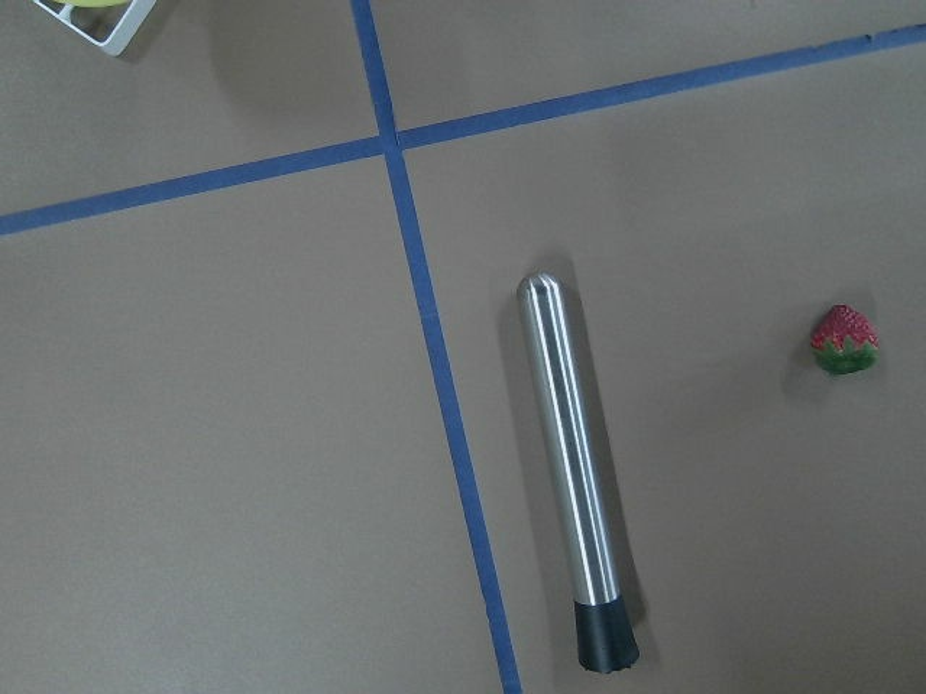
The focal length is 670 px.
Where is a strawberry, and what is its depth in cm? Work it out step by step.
Position in the image: (844, 340)
Endpoints: (828, 370), (864, 316)
Span in pixels = sqrt((864 - 828)^2 + (370 - 316)^2) = 65 px
Actual span: about 3.3 cm
Depth = focal length * actual span / span in pixels = 670 * 3.3 / 65 = 34.0 cm
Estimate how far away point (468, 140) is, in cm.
35.5
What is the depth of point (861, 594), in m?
0.376
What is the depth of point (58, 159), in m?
0.347
